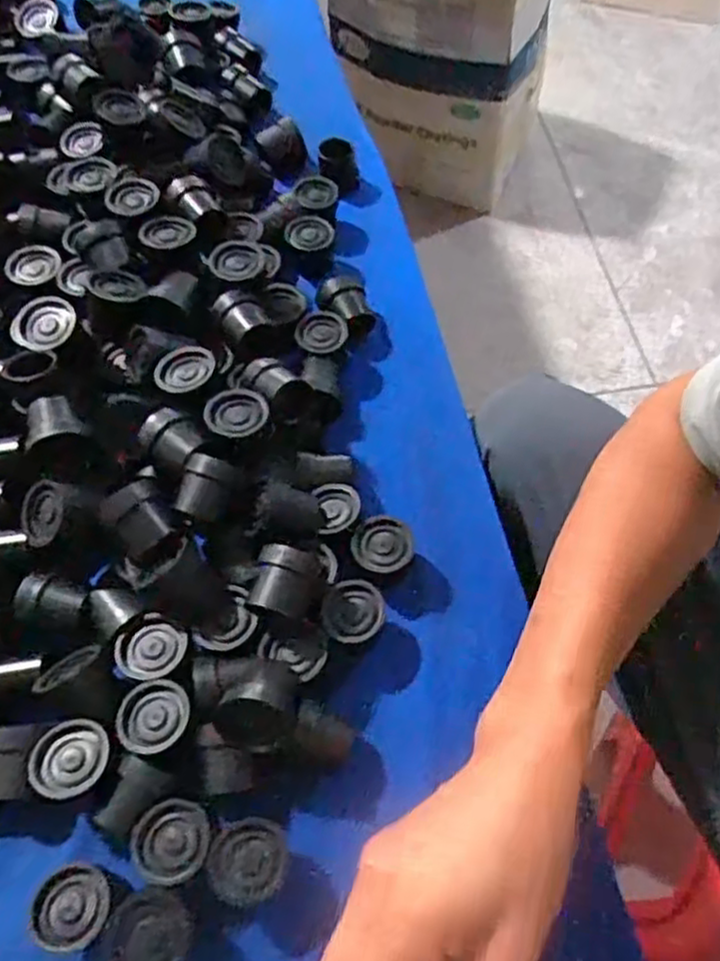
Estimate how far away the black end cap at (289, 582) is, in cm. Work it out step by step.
Edge pixels: (295, 547), (276, 615)
Real size ≈ 3.7 cm
Size in the image = √((295 − 276)² + (615 − 547)²) = 71 px
Focal length ≈ 710 px
Distance from the camera = focal length × real size / size in the image = 710 × 3.7 / 71 = 37.0 cm
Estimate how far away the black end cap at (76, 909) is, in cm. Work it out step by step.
Edge pixels: (72, 864), (72, 953)
Real size ≈ 4.1 cm
Size in the image = 953 − 864 = 89 px
Distance from the camera = focal length × real size / size in the image = 710 × 4.1 / 89 = 32.7 cm
